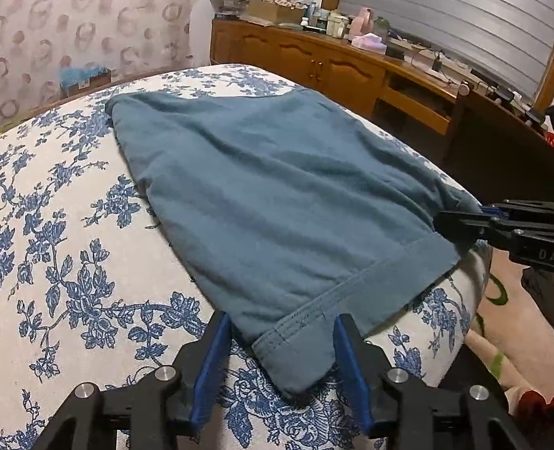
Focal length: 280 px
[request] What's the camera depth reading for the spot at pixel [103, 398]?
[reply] 62 mm
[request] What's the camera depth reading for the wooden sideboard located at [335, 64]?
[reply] 1294 mm
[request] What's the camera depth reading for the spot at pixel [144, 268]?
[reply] 147 mm
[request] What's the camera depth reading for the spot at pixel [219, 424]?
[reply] 97 mm
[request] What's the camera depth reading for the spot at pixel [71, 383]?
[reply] 93 mm
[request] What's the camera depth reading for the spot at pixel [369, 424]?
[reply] 57 mm
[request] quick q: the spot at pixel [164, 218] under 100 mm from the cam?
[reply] no
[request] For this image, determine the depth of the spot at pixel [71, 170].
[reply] 201 mm
